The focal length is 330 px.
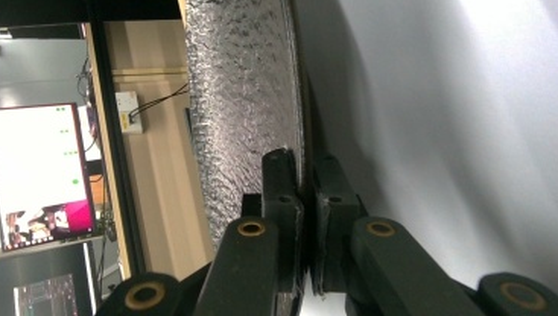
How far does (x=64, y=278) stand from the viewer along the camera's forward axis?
1.289 metres

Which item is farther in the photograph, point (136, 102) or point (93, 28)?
point (136, 102)

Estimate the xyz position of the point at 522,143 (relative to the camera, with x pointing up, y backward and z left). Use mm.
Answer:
(3, -74, -53)

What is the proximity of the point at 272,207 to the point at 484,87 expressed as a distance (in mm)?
57

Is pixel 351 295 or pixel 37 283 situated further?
pixel 37 283

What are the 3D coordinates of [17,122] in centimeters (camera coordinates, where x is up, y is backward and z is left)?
(15.1, -133.0, 110.3)

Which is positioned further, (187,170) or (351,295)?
(187,170)

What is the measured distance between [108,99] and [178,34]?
580mm

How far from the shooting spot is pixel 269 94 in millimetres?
152

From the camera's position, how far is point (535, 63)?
0.070 meters

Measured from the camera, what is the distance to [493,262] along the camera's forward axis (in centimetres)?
8.5

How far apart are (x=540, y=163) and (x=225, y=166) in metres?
0.169

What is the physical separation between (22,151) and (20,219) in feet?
0.925

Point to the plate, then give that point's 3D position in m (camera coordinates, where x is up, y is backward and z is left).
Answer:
[245, 90], at (0.037, -0.179, 0.018)

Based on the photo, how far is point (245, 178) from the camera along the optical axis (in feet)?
0.627

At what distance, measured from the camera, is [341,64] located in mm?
123

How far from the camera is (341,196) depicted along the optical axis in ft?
0.264

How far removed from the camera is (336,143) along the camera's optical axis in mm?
133
